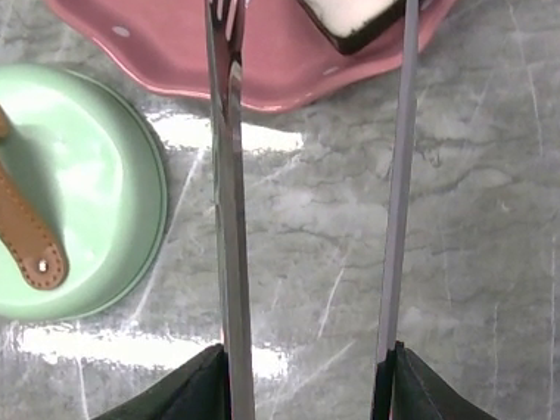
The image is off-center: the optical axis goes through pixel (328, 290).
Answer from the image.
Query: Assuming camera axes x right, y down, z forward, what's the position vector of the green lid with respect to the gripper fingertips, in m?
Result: (-0.109, -0.058, 0.079)
